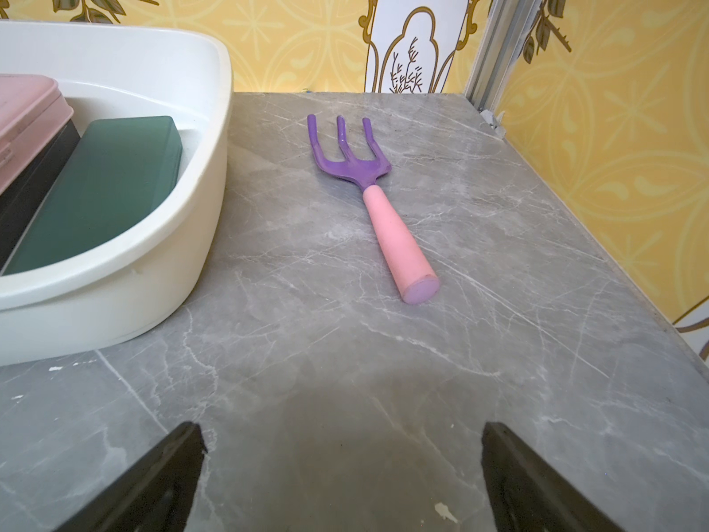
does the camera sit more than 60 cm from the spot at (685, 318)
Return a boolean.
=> false
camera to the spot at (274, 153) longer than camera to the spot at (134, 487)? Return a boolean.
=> true
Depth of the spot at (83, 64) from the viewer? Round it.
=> 26 cm
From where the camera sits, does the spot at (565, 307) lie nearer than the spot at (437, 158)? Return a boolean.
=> true
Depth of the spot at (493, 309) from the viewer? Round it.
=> 22 cm
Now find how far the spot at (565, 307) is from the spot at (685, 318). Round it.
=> 14 cm
